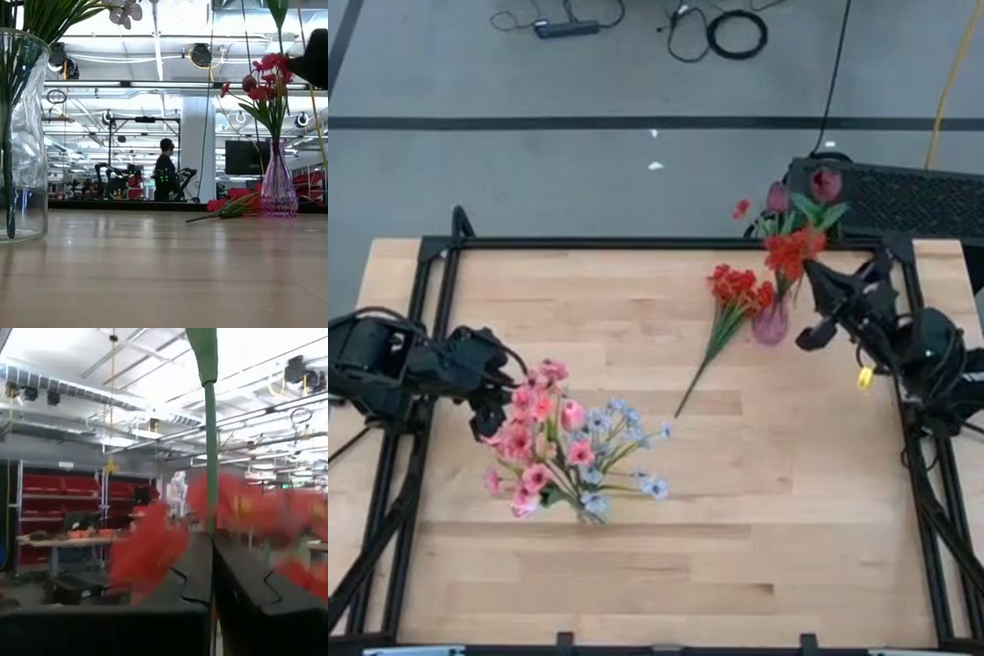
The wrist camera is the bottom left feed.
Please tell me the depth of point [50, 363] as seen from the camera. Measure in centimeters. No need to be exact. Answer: 378 cm
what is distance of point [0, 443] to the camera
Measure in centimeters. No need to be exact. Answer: 437 cm
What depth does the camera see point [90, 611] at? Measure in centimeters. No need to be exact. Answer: 4 cm
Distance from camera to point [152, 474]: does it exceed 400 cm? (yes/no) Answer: Yes
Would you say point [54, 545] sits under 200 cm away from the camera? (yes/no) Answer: No
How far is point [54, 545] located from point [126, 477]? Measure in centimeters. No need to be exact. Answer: 192 cm
